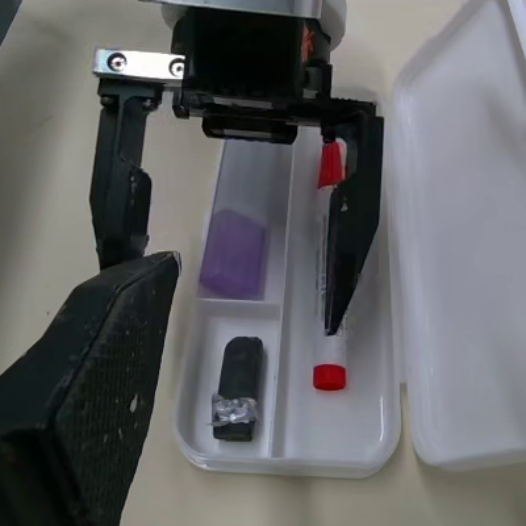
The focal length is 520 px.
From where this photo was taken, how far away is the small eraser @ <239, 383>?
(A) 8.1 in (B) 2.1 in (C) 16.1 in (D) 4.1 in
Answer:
(A) 8.1 in
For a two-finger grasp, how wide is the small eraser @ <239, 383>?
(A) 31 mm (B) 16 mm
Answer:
(B) 16 mm
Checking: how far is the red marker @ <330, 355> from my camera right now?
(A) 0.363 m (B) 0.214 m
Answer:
(B) 0.214 m
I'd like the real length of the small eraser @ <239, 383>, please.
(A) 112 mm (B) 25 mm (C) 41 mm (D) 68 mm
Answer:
(C) 41 mm
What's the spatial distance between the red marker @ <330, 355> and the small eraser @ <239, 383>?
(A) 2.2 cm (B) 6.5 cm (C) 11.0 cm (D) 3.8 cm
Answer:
(D) 3.8 cm
